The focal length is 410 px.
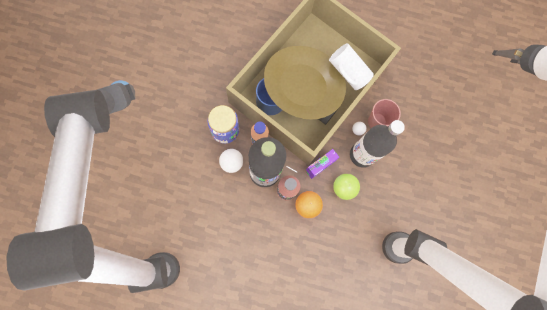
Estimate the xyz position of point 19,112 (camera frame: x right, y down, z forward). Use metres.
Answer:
(-0.730, -0.123, 1.183)

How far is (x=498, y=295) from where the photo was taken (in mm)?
584

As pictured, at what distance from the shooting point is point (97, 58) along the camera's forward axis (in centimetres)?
122.7

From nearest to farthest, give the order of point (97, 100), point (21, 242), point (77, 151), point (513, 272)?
point (21, 242) → point (77, 151) → point (97, 100) → point (513, 272)

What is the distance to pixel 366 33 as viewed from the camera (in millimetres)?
1180

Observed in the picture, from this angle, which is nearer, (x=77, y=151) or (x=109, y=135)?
(x=77, y=151)

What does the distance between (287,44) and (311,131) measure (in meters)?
0.282

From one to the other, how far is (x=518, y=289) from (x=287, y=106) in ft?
2.685

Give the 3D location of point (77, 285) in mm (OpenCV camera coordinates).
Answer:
(-522, 347, 1095)

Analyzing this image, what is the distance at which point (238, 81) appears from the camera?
1.119 metres

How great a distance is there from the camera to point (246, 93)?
1.224m

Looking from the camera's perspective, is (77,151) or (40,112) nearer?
(77,151)

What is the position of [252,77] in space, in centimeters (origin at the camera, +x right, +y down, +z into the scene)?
(-6.2, -22.7, 121.4)

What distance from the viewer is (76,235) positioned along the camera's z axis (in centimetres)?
51.1

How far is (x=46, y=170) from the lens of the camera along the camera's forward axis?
1.153 metres

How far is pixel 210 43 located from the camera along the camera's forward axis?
4.114 feet

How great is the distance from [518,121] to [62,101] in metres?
1.232

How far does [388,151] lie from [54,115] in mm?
725

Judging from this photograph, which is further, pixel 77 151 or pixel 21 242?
pixel 77 151

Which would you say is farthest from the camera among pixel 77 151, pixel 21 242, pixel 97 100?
pixel 97 100

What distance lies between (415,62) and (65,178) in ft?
3.480

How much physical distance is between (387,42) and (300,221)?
1.828 ft

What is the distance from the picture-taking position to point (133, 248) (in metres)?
1.121
